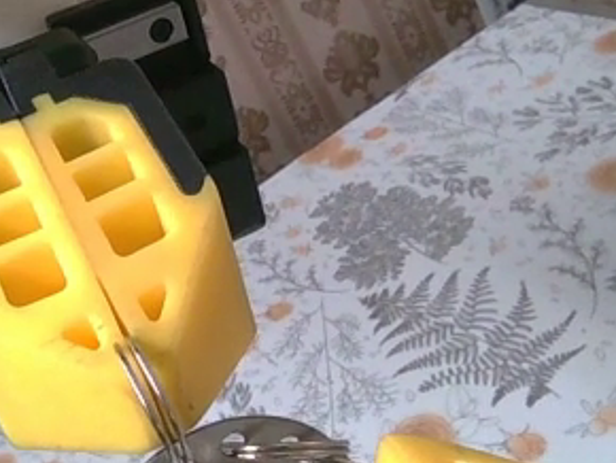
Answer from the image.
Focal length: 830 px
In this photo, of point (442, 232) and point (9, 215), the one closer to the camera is point (9, 215).
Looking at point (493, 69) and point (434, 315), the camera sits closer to point (434, 315).
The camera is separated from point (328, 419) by 52.8 centimeters.
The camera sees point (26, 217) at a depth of 14.0 centimeters.
